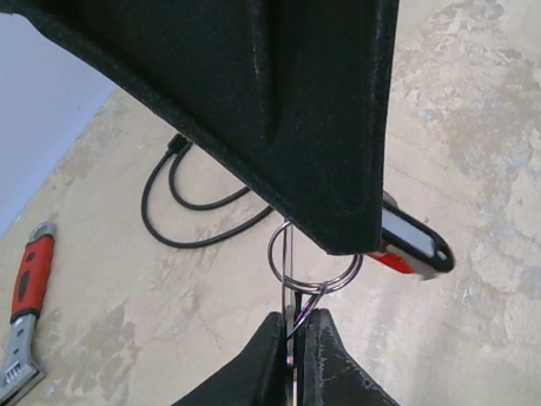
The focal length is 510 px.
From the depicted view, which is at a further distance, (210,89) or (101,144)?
(101,144)

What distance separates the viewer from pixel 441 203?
0.38m

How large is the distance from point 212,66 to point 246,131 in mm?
14

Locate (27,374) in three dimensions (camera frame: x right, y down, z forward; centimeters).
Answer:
(-21.2, 15.1, 46.0)

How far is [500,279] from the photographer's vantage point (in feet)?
1.06

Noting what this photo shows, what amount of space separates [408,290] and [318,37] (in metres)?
0.28

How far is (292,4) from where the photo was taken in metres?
0.09

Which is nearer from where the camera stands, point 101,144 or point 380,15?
point 380,15

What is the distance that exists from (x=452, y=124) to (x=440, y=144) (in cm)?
2.4

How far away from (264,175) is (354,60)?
3.0cm

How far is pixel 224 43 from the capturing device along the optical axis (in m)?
0.10

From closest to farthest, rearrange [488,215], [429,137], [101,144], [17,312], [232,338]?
[488,215] < [232,338] < [429,137] < [17,312] < [101,144]

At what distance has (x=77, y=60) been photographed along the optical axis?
78.0 cm

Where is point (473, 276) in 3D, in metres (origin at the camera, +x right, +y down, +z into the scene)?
(0.139, 0.050, 0.332)

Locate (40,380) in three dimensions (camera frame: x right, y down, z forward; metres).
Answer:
(-0.205, 0.160, 0.469)

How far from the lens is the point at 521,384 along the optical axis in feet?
0.91

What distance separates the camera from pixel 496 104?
41.9 centimetres

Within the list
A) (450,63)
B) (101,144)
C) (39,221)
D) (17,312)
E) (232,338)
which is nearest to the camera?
(232,338)

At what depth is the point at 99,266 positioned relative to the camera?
1.752ft

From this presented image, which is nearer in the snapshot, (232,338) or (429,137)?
(232,338)

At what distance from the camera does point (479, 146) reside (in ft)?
1.31

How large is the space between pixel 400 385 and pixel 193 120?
265mm

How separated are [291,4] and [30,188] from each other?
0.72 metres
